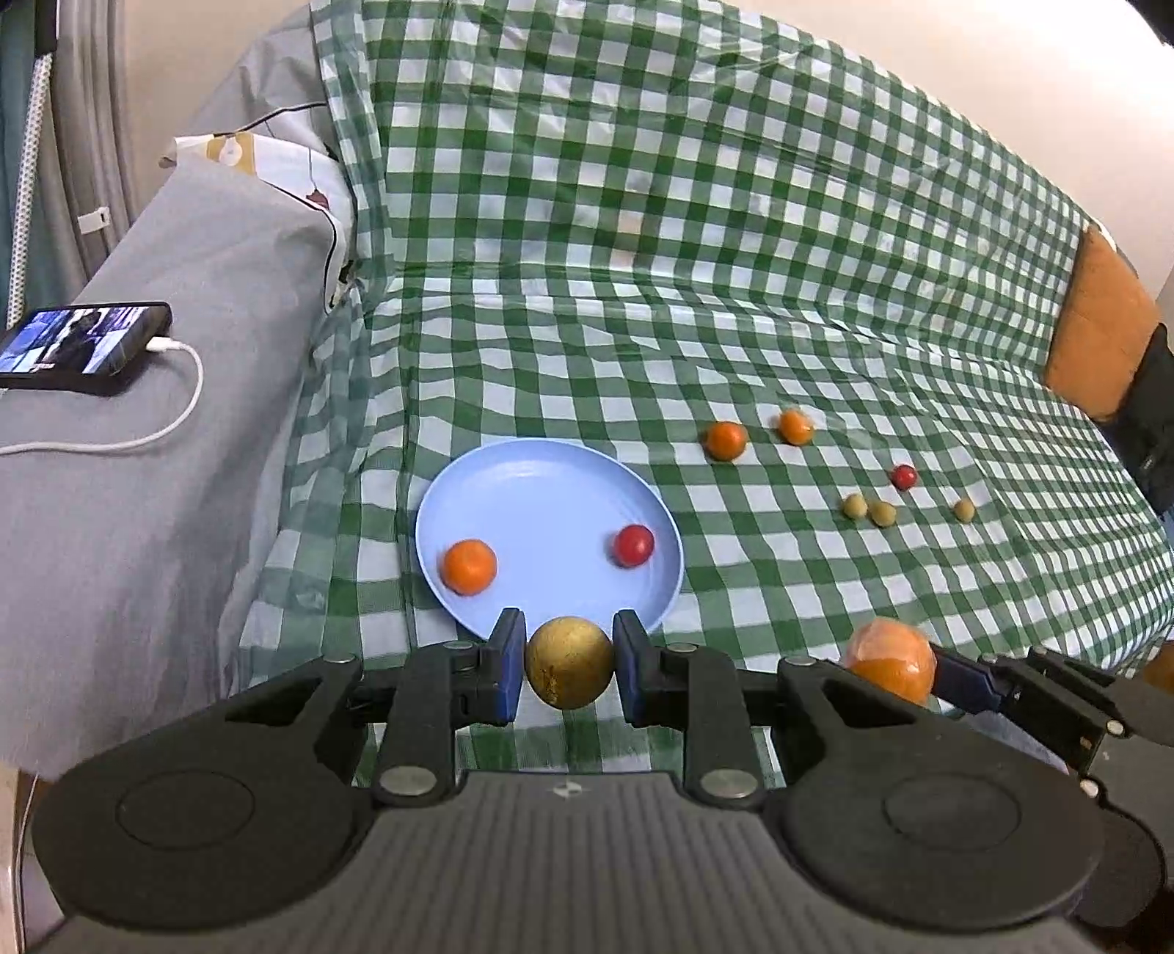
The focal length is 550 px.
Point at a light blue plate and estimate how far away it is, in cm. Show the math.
Pixel: (544, 500)
Opposite edges: (415, 541), (676, 527)
Size in the image = √((676 − 415)² + (541 − 527)²) = 261 px
True size ≈ 19.6 cm
Depth = focal length × true size ÷ size in the image = 550 × 19.6 ÷ 261 = 41.3 cm
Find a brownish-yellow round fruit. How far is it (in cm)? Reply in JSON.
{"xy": [569, 663], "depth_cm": 12.4}
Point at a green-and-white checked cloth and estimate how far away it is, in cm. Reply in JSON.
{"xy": [661, 294], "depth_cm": 68.0}
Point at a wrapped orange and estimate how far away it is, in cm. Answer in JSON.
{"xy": [890, 659], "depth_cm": 15.2}
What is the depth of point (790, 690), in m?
0.084
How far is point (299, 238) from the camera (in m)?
0.418
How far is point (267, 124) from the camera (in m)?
0.451
